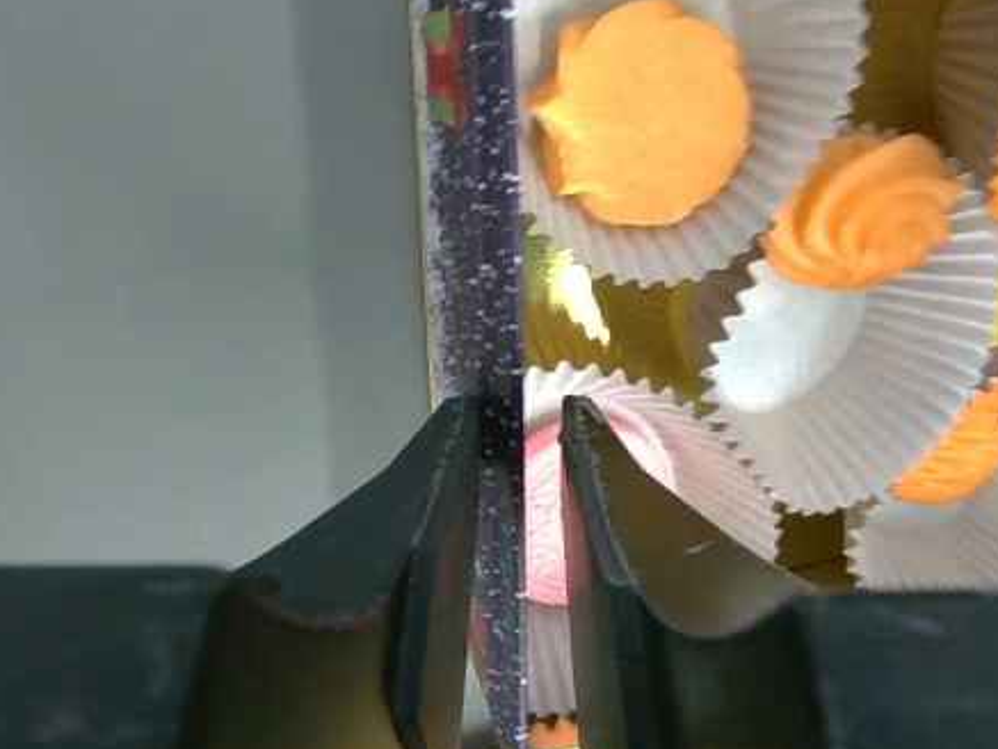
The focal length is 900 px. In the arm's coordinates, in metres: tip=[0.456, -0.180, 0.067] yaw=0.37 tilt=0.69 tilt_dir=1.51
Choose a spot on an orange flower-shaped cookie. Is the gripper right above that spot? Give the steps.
Orange flower-shaped cookie: at (645, 103)
Going straight down, the gripper lands at: (517, 419)
Offset right in the picture: about 0.031 m
Offset up in the picture: about 0.050 m
Picture right, in the arm's axes = (cos(yaw), sin(yaw)) = (cos(0.37), sin(0.37)) = (0.932, 0.362)
Picture up, in the arm's axes = (-sin(yaw), cos(yaw)) = (-0.362, 0.932)
Move = offset right * picture right + offset up * picture up = 0.031 * (0.932, 0.362) + 0.050 * (-0.362, 0.932) = (0.011, 0.058) m
New position = tip + move = (0.456, -0.180) + (0.011, 0.058) = (0.467, -0.122) m
Length of the move = sqrt(0.011^2 + 0.058^2) = 0.059 m
Lined up (within 0.02 m)? 0.059 >= 0.02, so no
